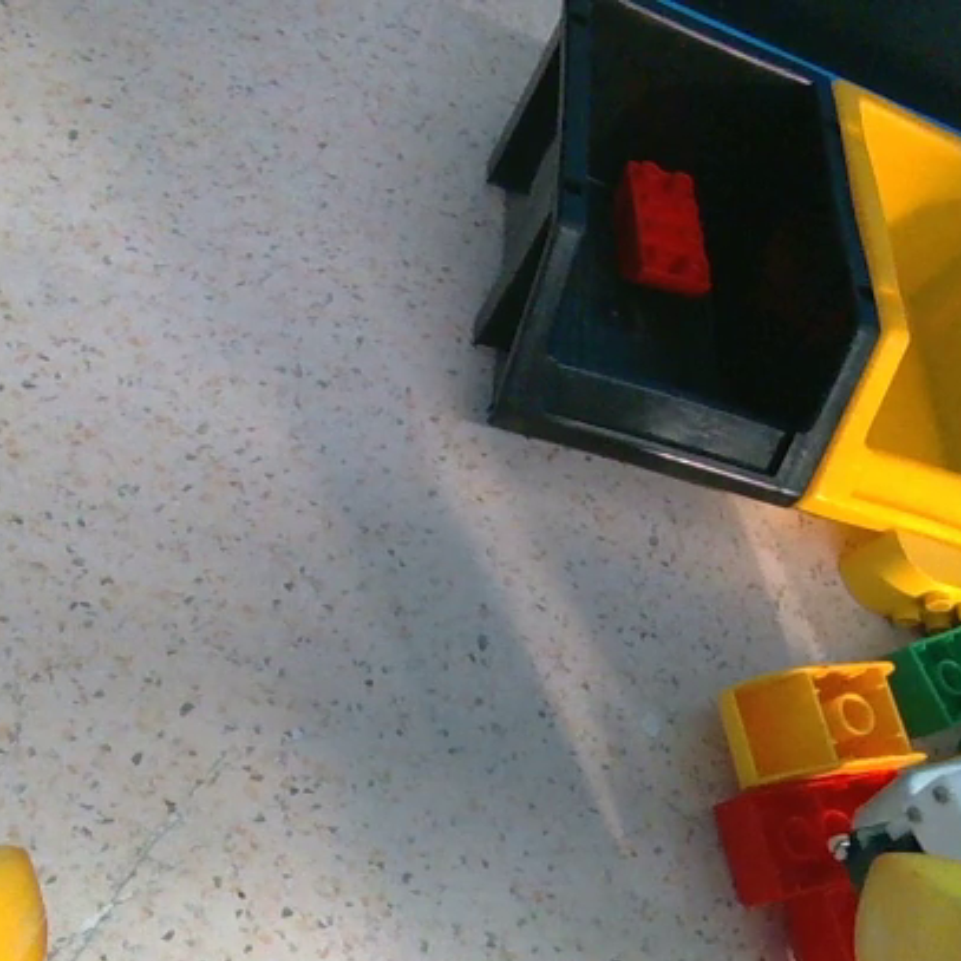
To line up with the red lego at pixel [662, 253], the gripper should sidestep right.
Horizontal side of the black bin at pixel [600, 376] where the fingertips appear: left
